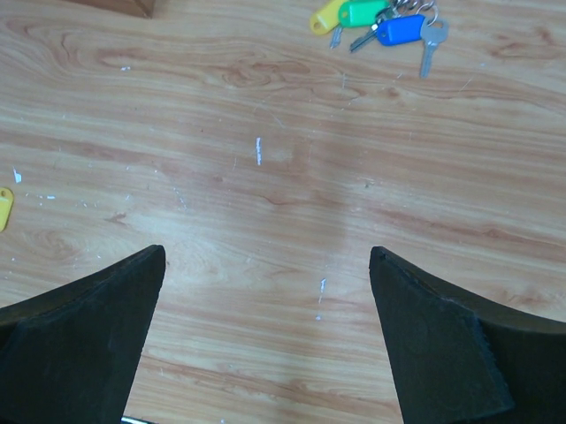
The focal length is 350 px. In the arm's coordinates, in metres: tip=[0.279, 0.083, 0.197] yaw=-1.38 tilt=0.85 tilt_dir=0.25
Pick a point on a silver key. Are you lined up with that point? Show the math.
Silver key: pixel (433, 35)
Spot straight below the gripper: (287, 226)
Offset right in the picture: about 0.133 m
Offset up in the picture: about 0.174 m
Picture right, in the arm's axes = (cos(yaw), sin(yaw)) = (cos(-1.38), sin(-1.38)) = (0.190, -0.982)
Picture up, in the arm's axes = (-sin(yaw), cos(yaw)) = (0.982, 0.190)
Move = offset right * picture right + offset up * picture up = 0.133 * (0.190, -0.982) + 0.174 * (0.982, 0.190) = (0.196, -0.098) m
Goal = tip + move = (0.279, 0.083) + (0.196, -0.098) = (0.475, -0.015) m
Length of the move = sqrt(0.196^2 + (-0.098)^2) = 0.219 m
Lined up (within 0.02 m)? 0.219 >= 0.02, so no
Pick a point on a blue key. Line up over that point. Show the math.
Blue key: pixel (398, 31)
Spot straight below the gripper: (287, 226)
Offset right in the picture: about 0.101 m
Offset up in the picture: about 0.177 m
Picture right, in the arm's axes = (cos(yaw), sin(yaw)) = (cos(-1.38), sin(-1.38)) = (0.190, -0.982)
Picture up, in the arm's axes = (-sin(yaw), cos(yaw)) = (0.982, 0.190)
Move = offset right * picture right + offset up * picture up = 0.101 * (0.190, -0.982) + 0.177 * (0.982, 0.190) = (0.193, -0.066) m
Goal = tip + move = (0.279, 0.083) + (0.193, -0.066) = (0.472, 0.017) m
Length of the move = sqrt(0.193^2 + (-0.066)^2) = 0.204 m
Lined up before the move (within 0.02 m)? 0.204 >= 0.02, so no
